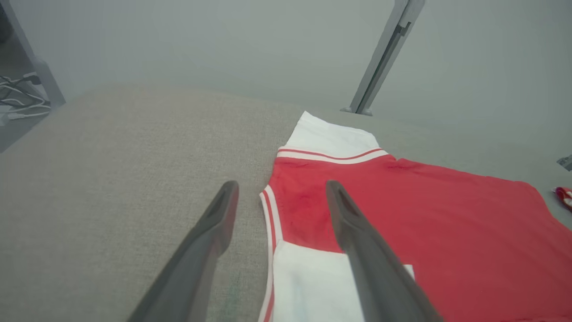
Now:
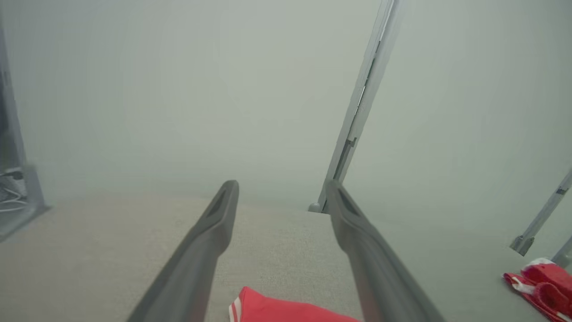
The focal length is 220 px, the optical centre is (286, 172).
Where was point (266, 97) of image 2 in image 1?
out of view
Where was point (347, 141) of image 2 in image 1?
[398, 27]
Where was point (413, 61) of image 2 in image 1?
out of view
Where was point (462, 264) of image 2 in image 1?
[512, 174]
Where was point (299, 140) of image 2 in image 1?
[336, 24]
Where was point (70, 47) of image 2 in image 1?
out of view
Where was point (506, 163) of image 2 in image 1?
out of view
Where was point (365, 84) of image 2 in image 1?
out of view
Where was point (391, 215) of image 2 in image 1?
[430, 124]
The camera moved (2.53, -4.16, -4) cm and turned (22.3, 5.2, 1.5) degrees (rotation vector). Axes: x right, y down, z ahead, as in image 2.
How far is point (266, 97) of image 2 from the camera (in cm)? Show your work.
Same point in image 1: out of view, so can't triangulate
Depth ≈ 64.2 cm
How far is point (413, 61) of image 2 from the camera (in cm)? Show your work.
Same point in image 1: out of view, so can't triangulate
Depth ≈ 64.1 cm
